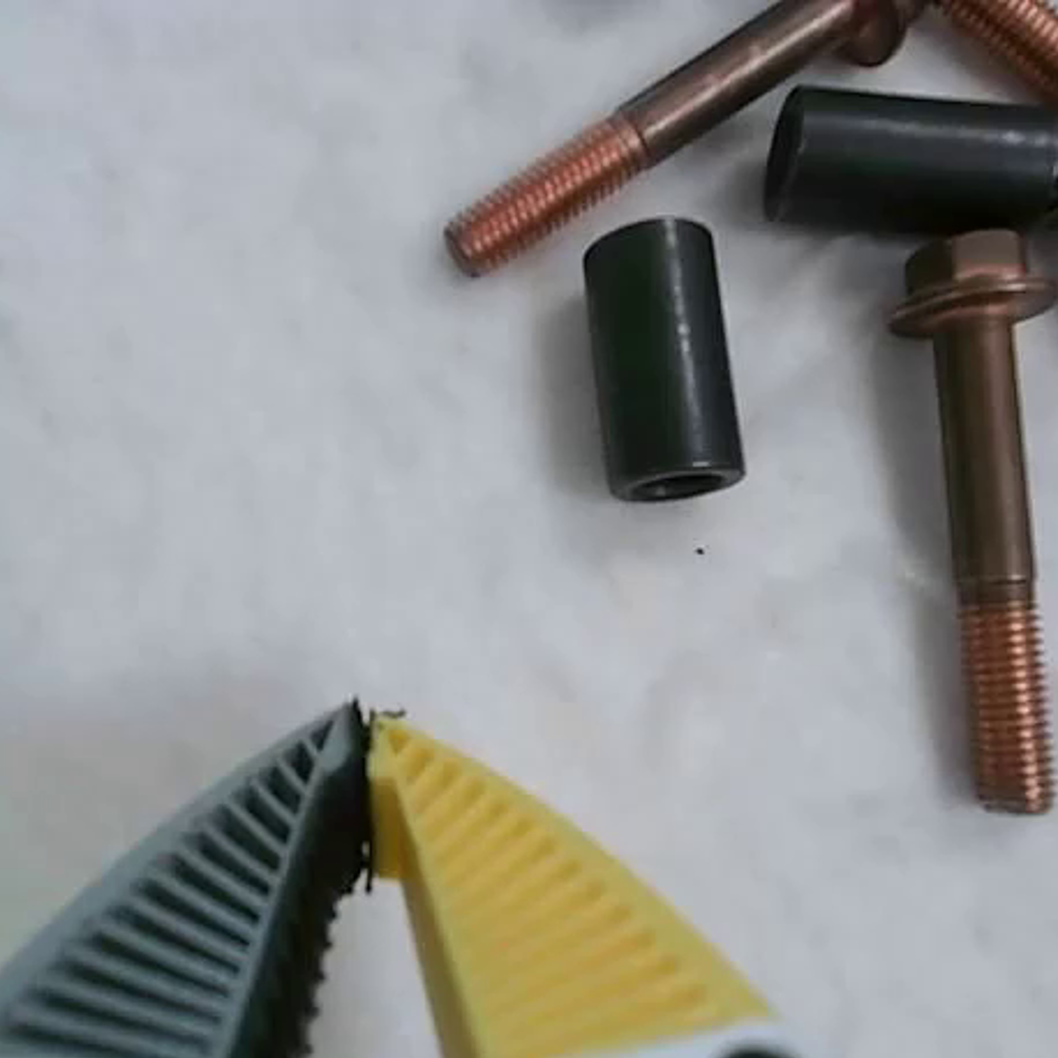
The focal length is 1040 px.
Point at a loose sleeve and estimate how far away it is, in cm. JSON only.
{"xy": [666, 356], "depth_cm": 13.7}
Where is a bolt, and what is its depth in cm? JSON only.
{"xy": [987, 507], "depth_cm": 13.7}
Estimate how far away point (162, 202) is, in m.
0.165
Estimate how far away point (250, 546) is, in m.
0.152
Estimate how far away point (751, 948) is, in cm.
13.6
